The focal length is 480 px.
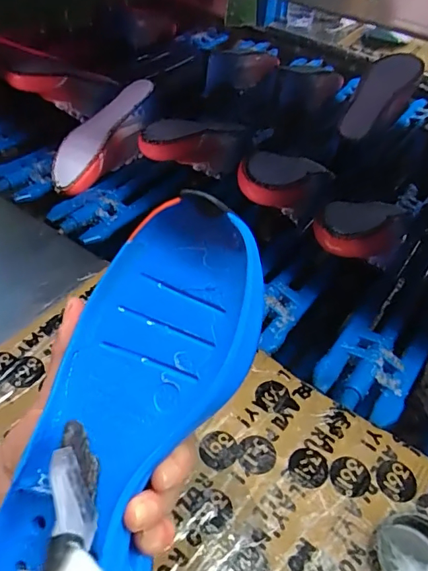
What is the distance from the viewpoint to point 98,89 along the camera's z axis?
80.7 cm

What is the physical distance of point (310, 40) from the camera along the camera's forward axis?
107.0 cm

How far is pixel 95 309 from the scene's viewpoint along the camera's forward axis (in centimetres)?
27.0

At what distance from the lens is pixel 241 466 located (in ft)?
1.34

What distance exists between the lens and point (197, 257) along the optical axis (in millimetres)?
250

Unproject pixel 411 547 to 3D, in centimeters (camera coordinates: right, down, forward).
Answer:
(15.1, 20.0, 37.1)

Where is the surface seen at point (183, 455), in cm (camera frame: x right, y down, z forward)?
(-1.6, 8.6, 24.4)

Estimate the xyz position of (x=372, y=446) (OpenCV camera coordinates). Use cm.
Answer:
(14.0, 14.2, 42.6)

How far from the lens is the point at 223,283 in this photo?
243 millimetres

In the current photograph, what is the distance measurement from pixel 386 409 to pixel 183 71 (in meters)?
0.82

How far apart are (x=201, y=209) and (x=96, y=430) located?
0.419 feet

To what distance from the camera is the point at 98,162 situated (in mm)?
693

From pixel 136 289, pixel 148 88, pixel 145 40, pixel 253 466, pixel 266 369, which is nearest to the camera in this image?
pixel 136 289

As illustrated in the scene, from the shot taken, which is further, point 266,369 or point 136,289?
point 266,369

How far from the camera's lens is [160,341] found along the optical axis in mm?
257

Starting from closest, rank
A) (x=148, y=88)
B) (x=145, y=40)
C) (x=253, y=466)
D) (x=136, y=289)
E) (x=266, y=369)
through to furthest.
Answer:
(x=136, y=289), (x=253, y=466), (x=266, y=369), (x=148, y=88), (x=145, y=40)

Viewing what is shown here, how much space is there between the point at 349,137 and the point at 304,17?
1.675ft

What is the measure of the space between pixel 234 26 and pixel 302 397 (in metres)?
0.95

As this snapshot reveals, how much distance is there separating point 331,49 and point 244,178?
67.0cm

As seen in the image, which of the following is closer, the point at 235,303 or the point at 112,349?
the point at 235,303

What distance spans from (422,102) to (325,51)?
9.74 inches

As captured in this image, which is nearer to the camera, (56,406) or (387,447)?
(56,406)

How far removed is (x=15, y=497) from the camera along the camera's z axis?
244mm
